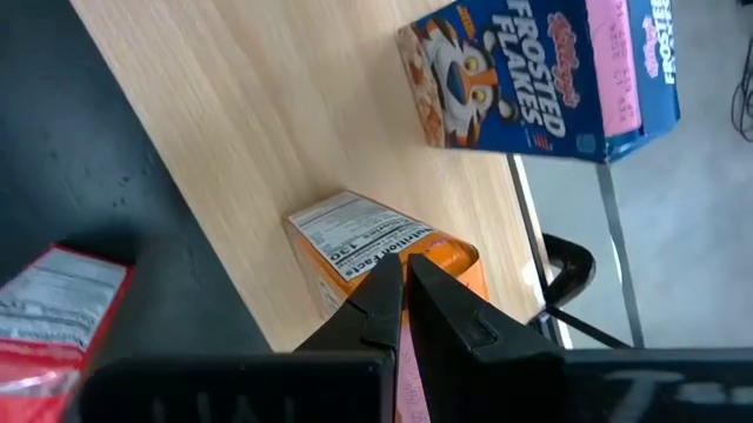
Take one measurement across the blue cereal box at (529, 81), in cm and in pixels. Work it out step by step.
True span ≈ 12.7 cm
Opposite edges: (410, 81), (674, 81)
Span in the image = 674 − 410 = 264 px
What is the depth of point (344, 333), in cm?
6.4
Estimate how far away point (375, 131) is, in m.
0.227
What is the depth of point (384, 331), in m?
0.064
